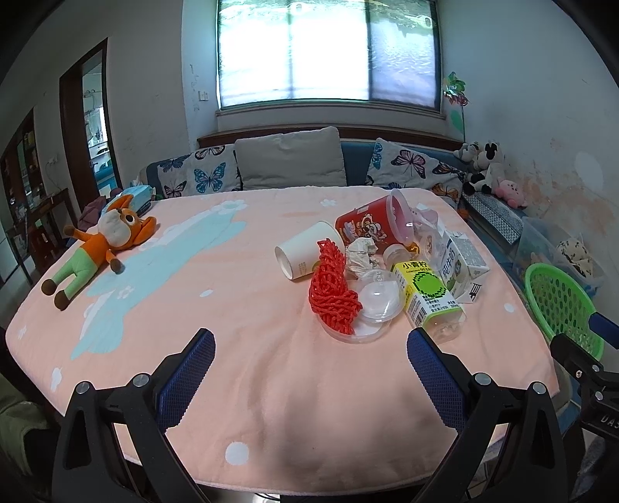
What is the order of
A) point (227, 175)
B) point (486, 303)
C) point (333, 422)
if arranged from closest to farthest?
point (333, 422)
point (486, 303)
point (227, 175)

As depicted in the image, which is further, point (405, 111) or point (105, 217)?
point (405, 111)

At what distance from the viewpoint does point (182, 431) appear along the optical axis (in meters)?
0.16

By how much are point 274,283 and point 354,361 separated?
0.537 feet

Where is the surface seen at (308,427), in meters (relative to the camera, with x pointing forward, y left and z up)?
(0.178, 0.000, -0.148)

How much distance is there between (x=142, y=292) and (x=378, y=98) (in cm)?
221.4

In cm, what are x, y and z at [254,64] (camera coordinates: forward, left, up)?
(152.5, 47.7, 176.4)

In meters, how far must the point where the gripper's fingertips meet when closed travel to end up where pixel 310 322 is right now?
0.16

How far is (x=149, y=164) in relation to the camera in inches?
56.10

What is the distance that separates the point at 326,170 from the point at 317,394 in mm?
1186

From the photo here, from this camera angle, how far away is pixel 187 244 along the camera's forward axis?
0.45 meters

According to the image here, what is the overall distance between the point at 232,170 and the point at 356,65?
1.47 meters

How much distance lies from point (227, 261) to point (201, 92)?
1806 mm

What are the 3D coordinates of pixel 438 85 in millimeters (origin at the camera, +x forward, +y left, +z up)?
(1497, -1205, 1646)

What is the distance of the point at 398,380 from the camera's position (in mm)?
212

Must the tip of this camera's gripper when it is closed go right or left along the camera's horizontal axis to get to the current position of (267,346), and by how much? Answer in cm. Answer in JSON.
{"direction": "left", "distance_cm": 4.6}

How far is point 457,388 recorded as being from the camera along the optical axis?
62 millimetres

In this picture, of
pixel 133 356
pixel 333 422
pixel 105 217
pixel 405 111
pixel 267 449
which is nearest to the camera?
pixel 267 449

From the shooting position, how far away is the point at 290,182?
1.23 meters

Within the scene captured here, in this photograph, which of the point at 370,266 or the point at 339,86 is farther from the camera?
the point at 339,86

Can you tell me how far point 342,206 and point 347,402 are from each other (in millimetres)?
459

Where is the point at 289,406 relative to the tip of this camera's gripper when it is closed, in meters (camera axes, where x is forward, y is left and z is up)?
(0.066, 0.018, -0.101)

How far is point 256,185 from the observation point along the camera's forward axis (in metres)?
1.28

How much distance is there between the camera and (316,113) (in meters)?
1.72

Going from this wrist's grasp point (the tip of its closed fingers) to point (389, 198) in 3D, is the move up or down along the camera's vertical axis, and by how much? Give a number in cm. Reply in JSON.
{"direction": "up", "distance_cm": 12.9}

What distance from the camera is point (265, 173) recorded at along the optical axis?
1.24m
